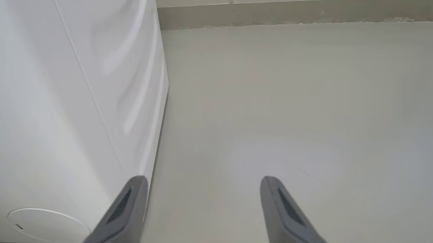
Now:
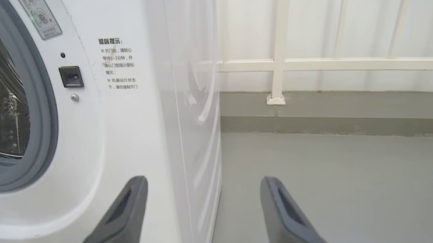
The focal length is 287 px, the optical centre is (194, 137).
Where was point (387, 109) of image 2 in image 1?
out of view
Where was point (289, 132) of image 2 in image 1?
[247, 24]
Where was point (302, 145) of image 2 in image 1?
[261, 37]
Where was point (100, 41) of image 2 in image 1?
out of view
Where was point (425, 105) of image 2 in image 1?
out of view
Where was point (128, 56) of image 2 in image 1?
out of view
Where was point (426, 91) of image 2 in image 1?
out of view
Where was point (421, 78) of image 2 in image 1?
out of view
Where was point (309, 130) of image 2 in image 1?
[269, 20]
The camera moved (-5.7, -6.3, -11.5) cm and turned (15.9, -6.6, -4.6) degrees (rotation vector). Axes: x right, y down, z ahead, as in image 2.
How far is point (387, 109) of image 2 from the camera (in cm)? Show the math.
In image 1: out of view, so can't triangulate
Estimated depth ≈ 99.9 cm
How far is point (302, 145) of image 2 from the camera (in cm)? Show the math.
In image 1: (261, 37)
Lens distortion: small
With the camera's turn undone = (261, 37) rotated by (-15.9, 6.6, 4.6) degrees = (297, 125)
Disparity in y = 125 - 145 = -20 px
Pixels from centre = 125 - 137 = -12 px
Depth = (focal length * move down - pixels from centre * move ahead) / disparity = (287 * (-6.3) - (-12) * (-11.5)) / (-20) = (-1808.1 - 138) / (-20) = -1946.1 / (-20) = 97.3 cm
